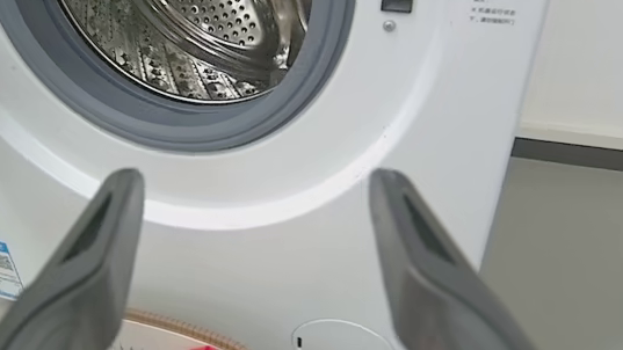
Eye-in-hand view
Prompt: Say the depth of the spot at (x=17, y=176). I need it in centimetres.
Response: Estimated at 59.6 cm.

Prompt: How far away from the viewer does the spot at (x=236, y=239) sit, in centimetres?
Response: That's 57.2 cm.

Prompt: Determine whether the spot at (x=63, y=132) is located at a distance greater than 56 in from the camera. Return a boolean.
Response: False

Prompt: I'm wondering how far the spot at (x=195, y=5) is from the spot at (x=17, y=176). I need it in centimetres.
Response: 39.2 cm or so.

